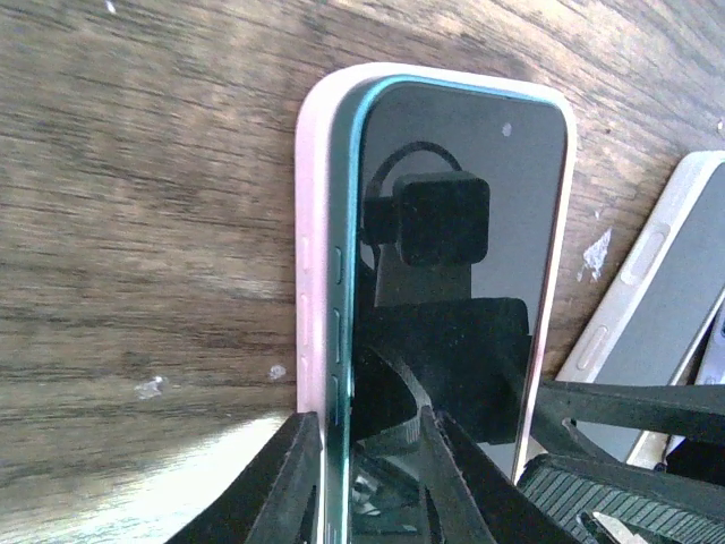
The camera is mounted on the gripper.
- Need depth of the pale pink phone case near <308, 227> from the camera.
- About 8.7 centimetres.
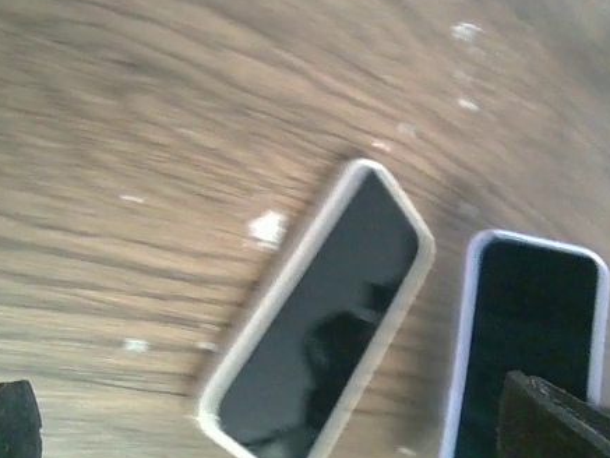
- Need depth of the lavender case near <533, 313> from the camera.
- About 30.2 centimetres.
